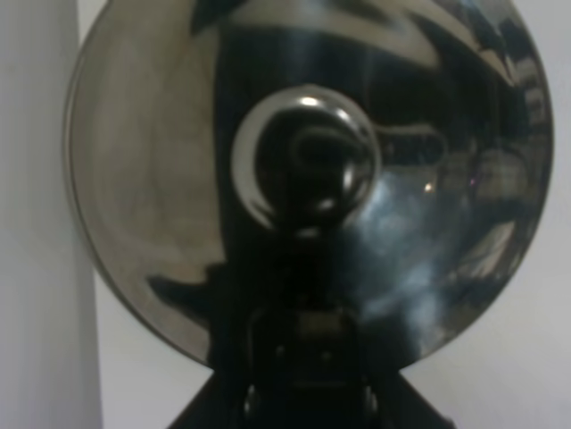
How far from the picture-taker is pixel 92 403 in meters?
0.372

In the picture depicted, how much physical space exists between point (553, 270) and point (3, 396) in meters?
0.289

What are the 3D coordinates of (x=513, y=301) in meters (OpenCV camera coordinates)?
(0.094, 0.035, 0.230)

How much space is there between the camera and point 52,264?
1.102 ft

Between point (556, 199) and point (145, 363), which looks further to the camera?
point (145, 363)

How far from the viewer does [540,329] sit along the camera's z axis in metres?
0.226

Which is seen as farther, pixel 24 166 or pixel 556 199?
pixel 24 166

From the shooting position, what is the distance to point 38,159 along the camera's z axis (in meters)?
0.325

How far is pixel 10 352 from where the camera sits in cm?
30.7

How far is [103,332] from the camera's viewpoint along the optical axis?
13.02 inches

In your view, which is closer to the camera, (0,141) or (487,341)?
(487,341)

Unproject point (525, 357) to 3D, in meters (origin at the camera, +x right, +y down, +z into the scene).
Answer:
(0.099, 0.058, 0.230)

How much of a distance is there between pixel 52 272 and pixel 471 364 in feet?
0.813

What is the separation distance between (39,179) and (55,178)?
0.041 ft

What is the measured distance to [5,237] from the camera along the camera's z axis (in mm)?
304

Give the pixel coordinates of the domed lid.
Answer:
(306, 156)

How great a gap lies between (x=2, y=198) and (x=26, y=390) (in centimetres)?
11.2

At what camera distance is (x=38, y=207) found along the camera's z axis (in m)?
0.326
